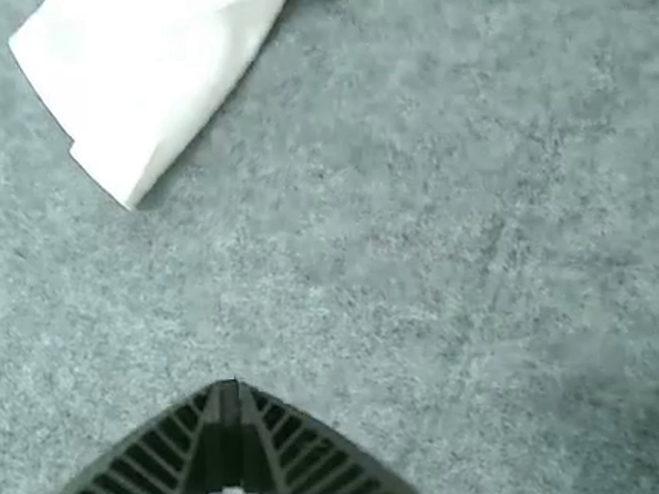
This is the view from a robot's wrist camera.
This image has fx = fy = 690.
Any idea how far point (55, 439) is from point (72, 305)?
[a] 1.5 cm
[b] 2.4 cm
[c] 6.2 cm
[d] 3.8 cm

c

How much distance lies between point (2, 72) and point (49, 429), point to point?
[a] 6.6 cm
[b] 11.7 cm
[c] 21.1 cm
[d] 37.8 cm

c

Where along the depth axis is point (312, 39), counting from the camera?
[a] 17.2 cm
[b] 123.4 cm
[c] 64.0 cm
[d] 33.1 cm

d

Need to know the nearer one: point (72, 305) or point (2, 72).
[a] point (2, 72)
[b] point (72, 305)

b

Tell me if point (282, 208) is beyond 60 cm from the camera.
[a] Yes
[b] No

b

does point (124, 181) sit further than 40 cm away from the lens
[a] Yes
[b] No

b

